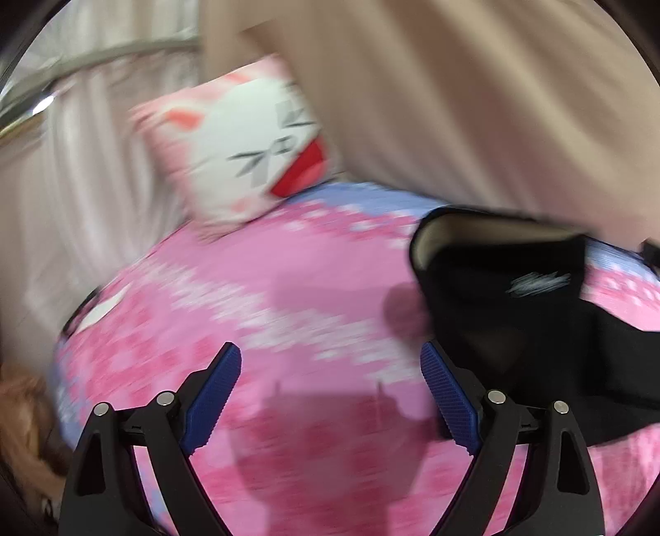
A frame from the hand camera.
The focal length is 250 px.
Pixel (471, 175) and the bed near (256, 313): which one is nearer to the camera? bed near (256, 313)
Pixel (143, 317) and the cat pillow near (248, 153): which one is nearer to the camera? pixel (143, 317)
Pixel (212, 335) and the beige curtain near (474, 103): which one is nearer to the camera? pixel (212, 335)
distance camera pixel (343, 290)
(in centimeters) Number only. 31.4
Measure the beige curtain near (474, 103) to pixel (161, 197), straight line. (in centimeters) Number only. 63.4
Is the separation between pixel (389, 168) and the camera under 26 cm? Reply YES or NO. NO
